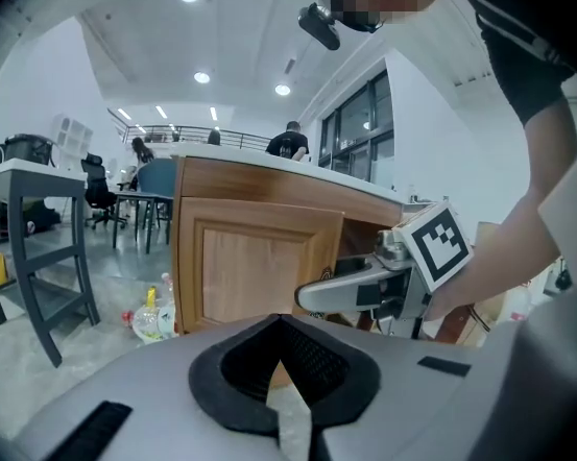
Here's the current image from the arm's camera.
**Now find how far the surface at <210, 246> is from the surface at <214, 211>.
A: 4 centimeters
B: 7 centimeters
C: 3 centimeters**
B

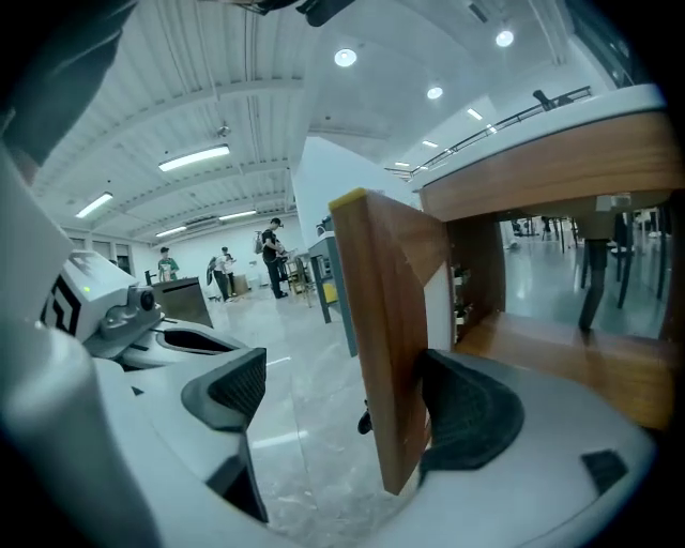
**Now find how far the surface at <462, 163> is from the surface at <303, 189>.
A: 230 centimeters
B: 326 centimeters
C: 163 centimeters**
B

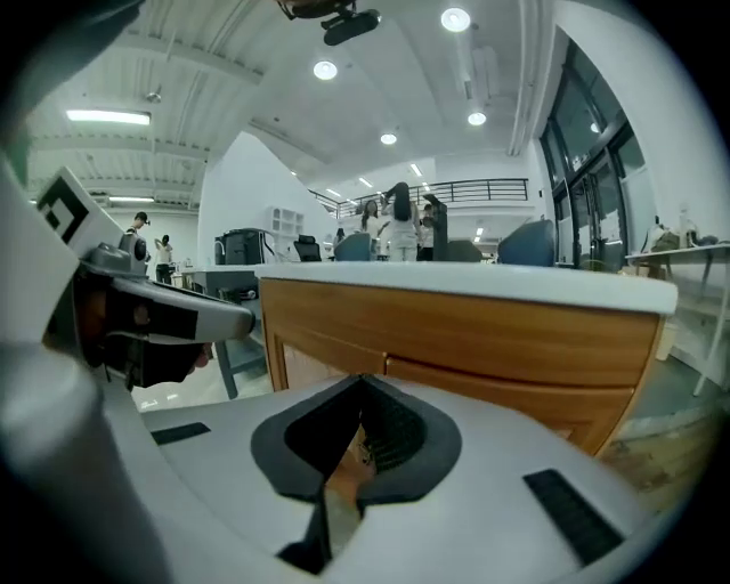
**Now find how far the surface at <375, 285> is from the cabinet door at <305, 363>.
A: 20 centimeters
B: 5 centimeters
C: 10 centimeters
D: 39 centimeters**
A

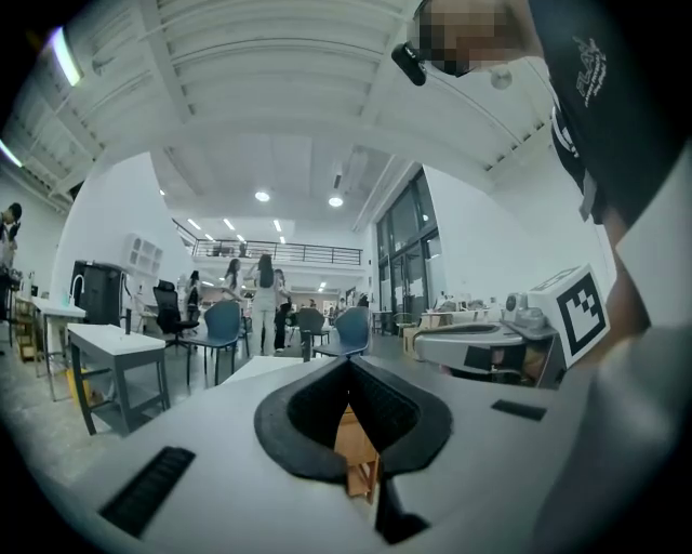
**Now find how far the surface at <347, 319> is from the surface at <439, 268>.
A: 270 centimeters
B: 68 centimeters
C: 540 centimeters
D: 135 centimeters**
A

